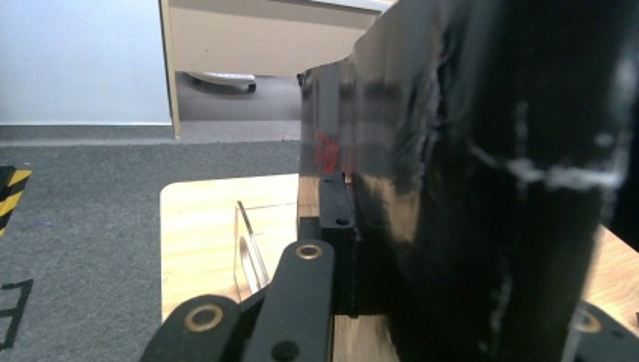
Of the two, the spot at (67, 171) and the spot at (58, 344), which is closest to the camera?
I'd say the spot at (58, 344).
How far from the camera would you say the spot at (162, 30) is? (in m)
Around 1.3 m.
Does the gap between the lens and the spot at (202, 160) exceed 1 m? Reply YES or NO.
YES
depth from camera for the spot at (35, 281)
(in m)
Around 0.9 m.
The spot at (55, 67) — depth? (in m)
I'd estimate 1.2 m.
